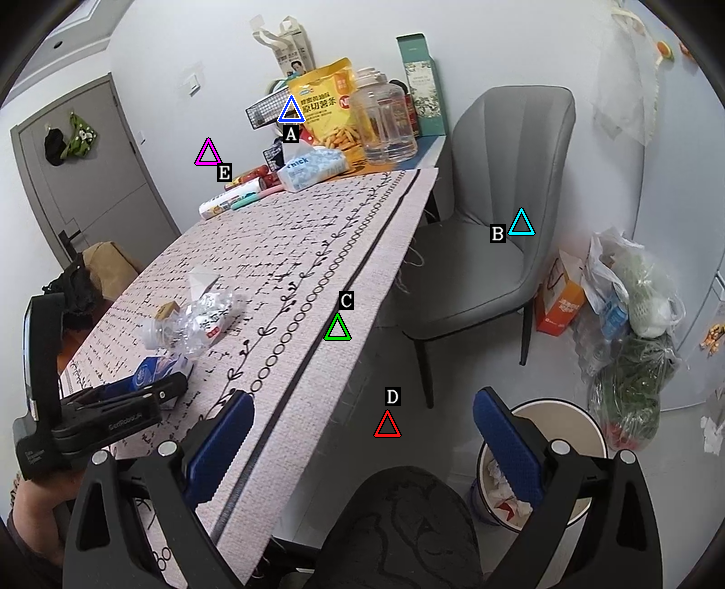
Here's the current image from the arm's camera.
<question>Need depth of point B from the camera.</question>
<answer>24.6 inches</answer>
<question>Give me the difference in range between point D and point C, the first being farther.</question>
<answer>26.9 inches</answer>
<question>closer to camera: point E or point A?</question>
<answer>Point A</answer>
